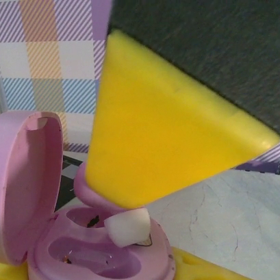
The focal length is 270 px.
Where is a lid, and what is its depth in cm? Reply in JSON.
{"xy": [15, 188], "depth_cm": 7.2}
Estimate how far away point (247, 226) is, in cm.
42.1
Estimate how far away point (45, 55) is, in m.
0.663
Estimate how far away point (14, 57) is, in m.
0.690
